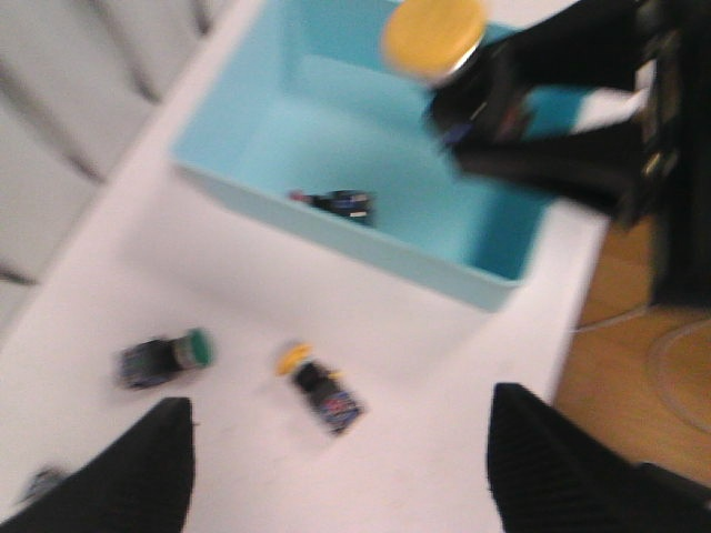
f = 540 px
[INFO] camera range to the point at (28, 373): 21.0 inches.
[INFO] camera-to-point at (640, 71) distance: 7.8 inches.
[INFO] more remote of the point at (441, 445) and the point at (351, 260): The point at (351, 260).
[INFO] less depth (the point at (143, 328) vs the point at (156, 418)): The point at (156, 418).
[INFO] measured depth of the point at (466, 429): 17.7 inches.
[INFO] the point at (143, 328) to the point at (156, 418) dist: 18.6 inches.
